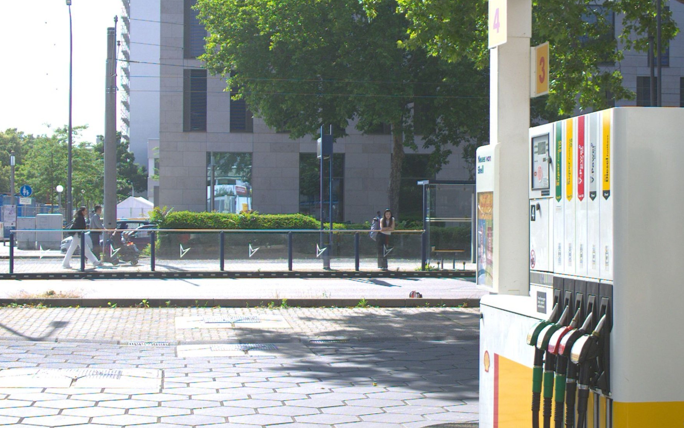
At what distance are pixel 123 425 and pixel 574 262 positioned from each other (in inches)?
179

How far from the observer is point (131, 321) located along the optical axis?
60.1 feet

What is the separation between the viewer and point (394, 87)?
55.2 metres

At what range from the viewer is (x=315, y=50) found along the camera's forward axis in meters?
58.0

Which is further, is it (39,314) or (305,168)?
(305,168)

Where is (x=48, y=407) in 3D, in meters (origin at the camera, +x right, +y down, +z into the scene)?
(-2.34, 1.53, 10.42)

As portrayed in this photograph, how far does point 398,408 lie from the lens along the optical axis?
34.5 feet

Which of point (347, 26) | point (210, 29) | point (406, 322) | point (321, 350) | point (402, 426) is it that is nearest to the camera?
point (402, 426)

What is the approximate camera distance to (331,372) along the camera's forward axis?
1319cm

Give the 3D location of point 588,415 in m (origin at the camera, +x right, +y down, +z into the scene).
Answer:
(1.02, 0.83, 5.42)

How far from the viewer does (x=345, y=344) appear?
53.4 feet

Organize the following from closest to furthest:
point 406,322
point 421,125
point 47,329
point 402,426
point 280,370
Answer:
point 402,426
point 280,370
point 47,329
point 406,322
point 421,125

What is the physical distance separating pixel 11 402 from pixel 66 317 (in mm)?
8026

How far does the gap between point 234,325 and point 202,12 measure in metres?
54.5

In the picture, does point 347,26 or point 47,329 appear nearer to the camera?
point 47,329

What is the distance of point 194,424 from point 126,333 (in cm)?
762

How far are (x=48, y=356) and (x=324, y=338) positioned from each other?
387 cm

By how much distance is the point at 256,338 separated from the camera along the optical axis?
16675 mm

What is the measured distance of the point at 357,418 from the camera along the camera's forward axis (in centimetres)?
1001

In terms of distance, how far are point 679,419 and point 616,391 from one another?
0.89ft

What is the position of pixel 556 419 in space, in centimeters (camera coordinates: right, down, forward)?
(101, 96, 620)

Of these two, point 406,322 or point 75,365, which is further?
point 406,322

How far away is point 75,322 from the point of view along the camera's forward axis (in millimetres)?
17979
